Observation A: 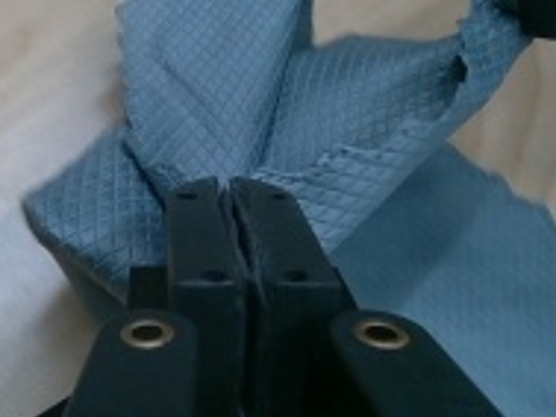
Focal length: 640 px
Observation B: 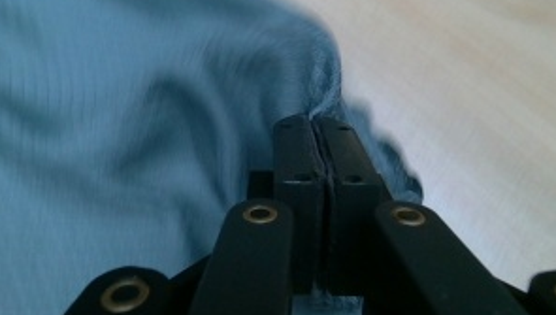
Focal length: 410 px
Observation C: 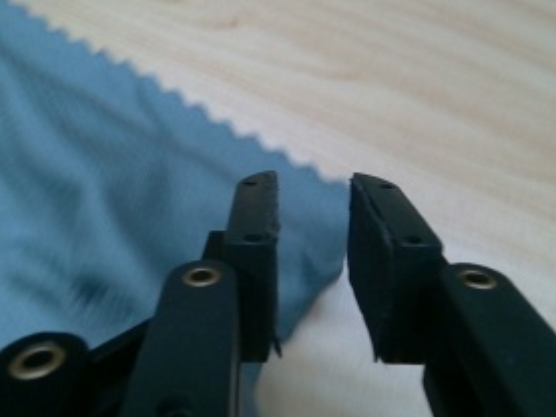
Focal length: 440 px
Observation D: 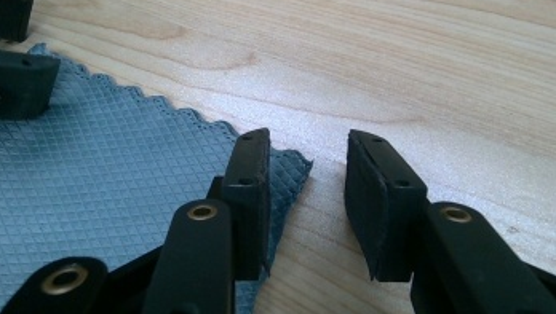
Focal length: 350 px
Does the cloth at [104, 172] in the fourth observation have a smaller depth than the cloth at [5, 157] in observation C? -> yes
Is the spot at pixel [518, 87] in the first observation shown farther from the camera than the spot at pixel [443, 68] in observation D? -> yes
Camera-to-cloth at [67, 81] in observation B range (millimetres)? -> 94
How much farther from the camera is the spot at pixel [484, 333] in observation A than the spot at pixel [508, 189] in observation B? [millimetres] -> 36
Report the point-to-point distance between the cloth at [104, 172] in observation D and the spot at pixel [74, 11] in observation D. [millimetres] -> 81
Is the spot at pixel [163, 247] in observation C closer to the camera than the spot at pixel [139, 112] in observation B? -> no
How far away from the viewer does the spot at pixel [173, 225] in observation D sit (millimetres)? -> 66
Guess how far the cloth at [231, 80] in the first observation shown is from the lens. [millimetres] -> 143
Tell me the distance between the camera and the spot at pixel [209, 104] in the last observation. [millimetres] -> 128
